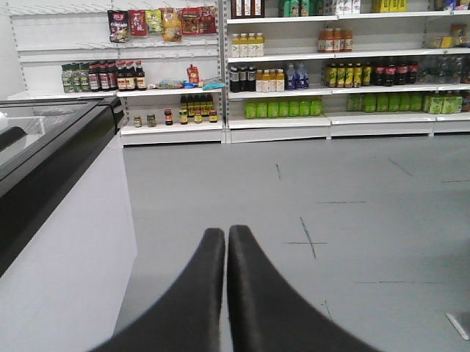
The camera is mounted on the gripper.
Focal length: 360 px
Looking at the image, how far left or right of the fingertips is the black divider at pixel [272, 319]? Right: 0.007 m
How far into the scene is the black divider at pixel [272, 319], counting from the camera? 0.068 m
